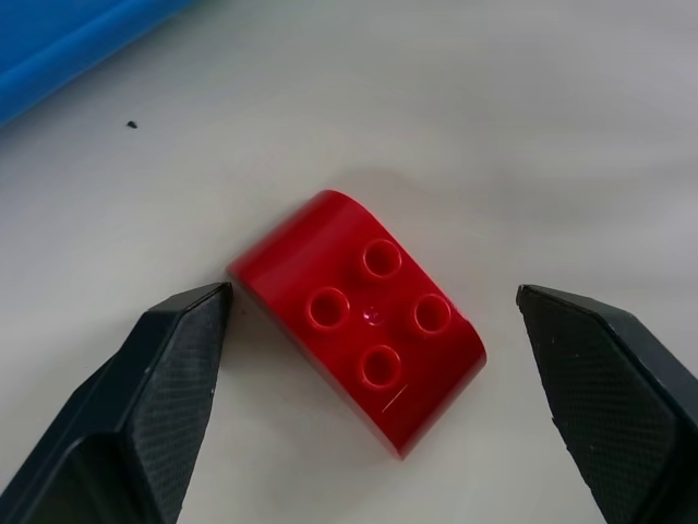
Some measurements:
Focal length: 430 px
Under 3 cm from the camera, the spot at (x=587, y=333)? No.
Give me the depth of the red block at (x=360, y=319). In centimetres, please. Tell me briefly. Roughly 9.2 cm from the viewpoint.
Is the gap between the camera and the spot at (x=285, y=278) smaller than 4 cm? No.
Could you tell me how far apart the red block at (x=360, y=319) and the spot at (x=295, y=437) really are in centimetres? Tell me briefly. 3.2 cm or so.
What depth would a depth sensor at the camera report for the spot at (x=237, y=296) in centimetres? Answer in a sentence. I'd estimate 10.3 cm.
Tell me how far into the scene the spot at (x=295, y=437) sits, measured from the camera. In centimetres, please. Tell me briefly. Roughly 9.8 cm from the viewpoint.
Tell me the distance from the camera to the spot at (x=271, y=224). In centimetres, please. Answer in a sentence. It's about 10.5 cm away.
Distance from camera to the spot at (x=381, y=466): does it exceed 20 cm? No.
